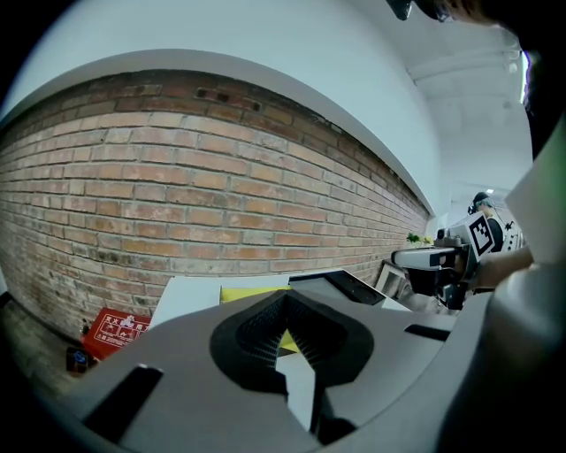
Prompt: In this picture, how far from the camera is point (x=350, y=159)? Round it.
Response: ~59 cm

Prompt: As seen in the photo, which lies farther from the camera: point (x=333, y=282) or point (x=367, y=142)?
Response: Point (x=367, y=142)

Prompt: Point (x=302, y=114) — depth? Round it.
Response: ~44 cm

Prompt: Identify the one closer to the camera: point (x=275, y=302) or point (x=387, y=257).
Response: Point (x=275, y=302)

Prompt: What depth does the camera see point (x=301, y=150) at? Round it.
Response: ~47 cm

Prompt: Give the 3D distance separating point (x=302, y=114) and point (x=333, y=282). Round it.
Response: ~64 cm

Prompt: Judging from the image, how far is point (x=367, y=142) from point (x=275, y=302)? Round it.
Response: ~75 cm

